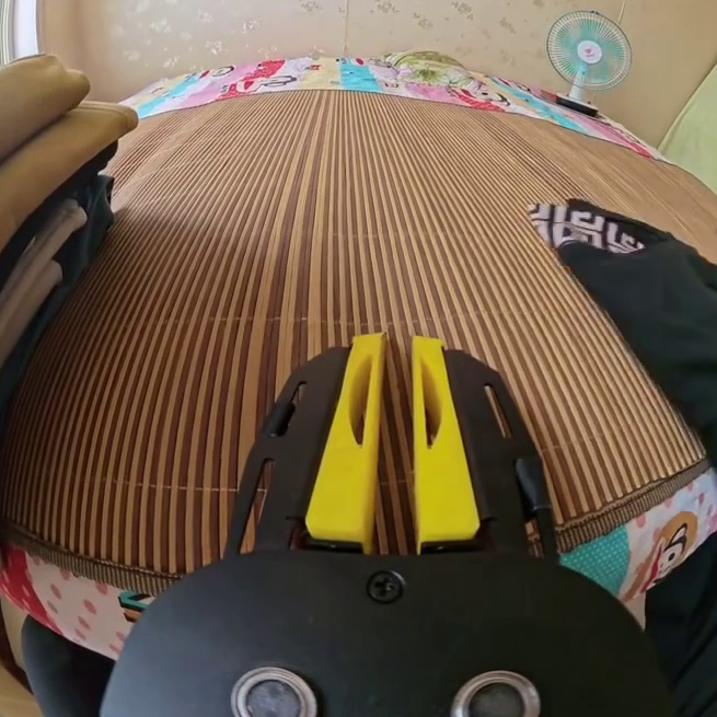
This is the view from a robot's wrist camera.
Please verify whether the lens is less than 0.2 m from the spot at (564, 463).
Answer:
Yes
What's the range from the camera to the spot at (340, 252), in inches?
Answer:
9.5
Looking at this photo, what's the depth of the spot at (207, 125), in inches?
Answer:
18.0
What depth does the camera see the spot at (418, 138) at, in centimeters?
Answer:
42.1
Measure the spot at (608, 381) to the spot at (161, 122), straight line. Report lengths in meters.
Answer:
0.935
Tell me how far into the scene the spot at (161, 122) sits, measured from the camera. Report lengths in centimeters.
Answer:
52.1
